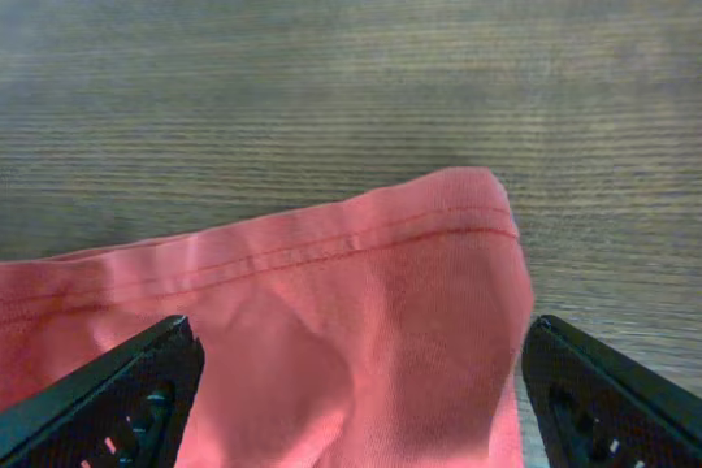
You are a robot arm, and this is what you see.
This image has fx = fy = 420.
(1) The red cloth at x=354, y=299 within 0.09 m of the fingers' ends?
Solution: Yep
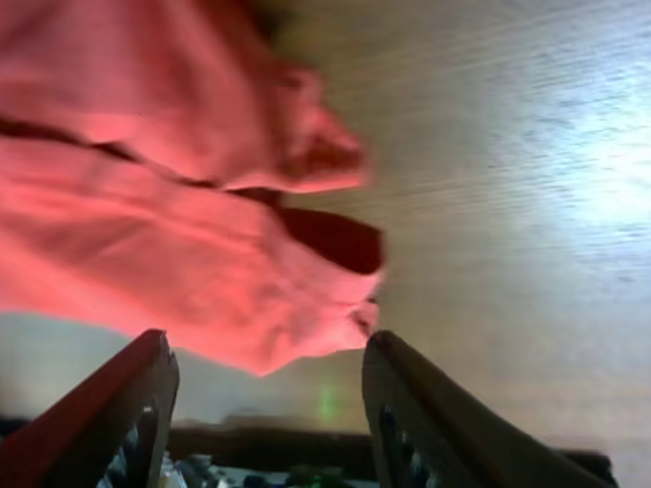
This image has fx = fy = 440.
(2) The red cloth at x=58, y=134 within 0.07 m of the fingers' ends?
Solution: Nope
